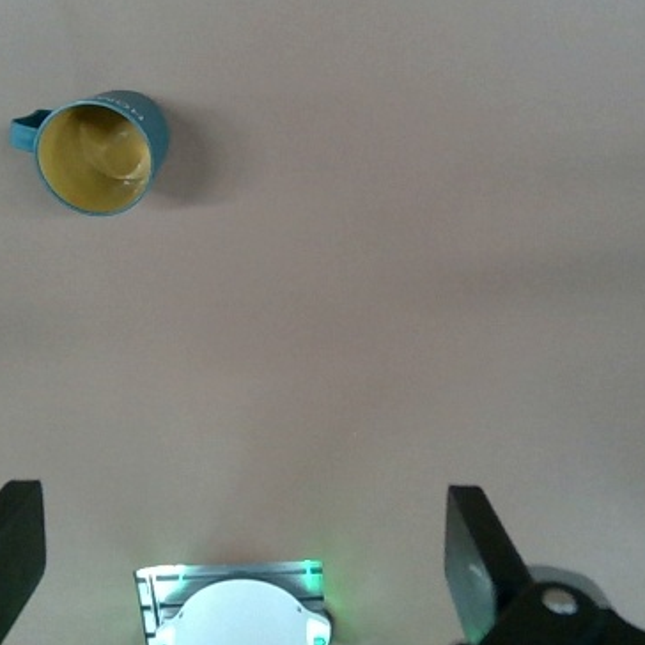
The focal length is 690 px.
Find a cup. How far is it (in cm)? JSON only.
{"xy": [98, 149], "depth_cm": 56.7}
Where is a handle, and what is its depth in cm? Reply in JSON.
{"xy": [22, 132], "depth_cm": 48.0}
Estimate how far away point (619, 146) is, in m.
0.572
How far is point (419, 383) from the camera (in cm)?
64.6
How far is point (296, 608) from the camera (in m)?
0.714
